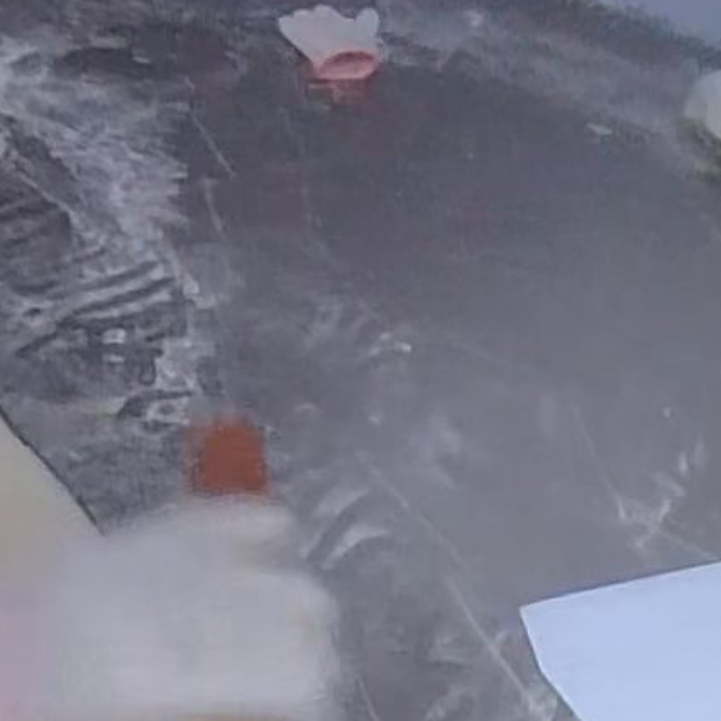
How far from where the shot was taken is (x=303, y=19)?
1170mm

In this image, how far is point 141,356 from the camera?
77.0 centimetres

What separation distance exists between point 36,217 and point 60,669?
44.5cm

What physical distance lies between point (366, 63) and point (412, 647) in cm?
70.1

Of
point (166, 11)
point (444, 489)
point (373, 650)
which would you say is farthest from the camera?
point (166, 11)

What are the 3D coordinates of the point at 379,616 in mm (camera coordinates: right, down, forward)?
(13, 159, 613)

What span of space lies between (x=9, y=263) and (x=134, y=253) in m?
0.100

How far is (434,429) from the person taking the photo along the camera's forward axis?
72.3cm

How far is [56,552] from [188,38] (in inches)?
28.65

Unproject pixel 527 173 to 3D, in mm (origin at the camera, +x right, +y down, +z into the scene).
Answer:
(173, -194, 983)

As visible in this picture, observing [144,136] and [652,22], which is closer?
[144,136]

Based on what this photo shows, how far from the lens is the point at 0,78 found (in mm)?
1099

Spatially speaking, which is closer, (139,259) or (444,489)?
(444,489)

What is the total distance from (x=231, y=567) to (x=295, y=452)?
100 mm

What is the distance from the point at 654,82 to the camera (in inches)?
47.05

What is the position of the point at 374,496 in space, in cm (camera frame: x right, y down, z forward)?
(1.1, 9.5, 68.5)

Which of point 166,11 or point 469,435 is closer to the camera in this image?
point 469,435

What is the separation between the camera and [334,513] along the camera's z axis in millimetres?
674

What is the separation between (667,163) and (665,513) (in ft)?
1.541

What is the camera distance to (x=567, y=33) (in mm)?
1169

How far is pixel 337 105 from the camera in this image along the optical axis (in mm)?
1054

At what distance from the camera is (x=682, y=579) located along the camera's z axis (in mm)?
620

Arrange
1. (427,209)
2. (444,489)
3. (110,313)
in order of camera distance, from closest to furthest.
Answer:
(444,489) < (110,313) < (427,209)
